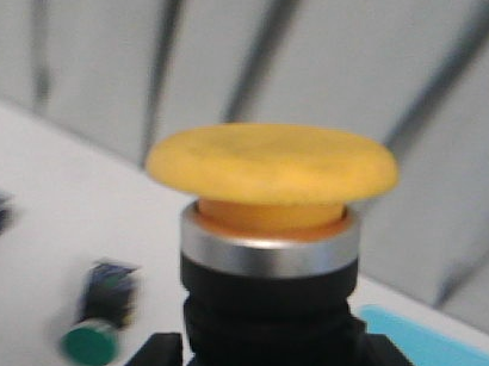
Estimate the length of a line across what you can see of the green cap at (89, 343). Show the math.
Actual size ≈ 3.7 cm
Opposite edges: (62, 343), (116, 343)
Size in the image = 116 - 62 = 54 px
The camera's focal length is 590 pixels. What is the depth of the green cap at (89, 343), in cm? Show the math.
Depth = focal length * actual size / size in the image = 590 * 3.7 / 54 = 40.4 cm
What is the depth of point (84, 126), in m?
0.585
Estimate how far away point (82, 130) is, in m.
0.589
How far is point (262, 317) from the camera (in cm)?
9.1
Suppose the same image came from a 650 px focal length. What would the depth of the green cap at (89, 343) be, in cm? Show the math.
Depth = focal length * actual size / size in the image = 650 * 3.7 / 54 = 44.5 cm
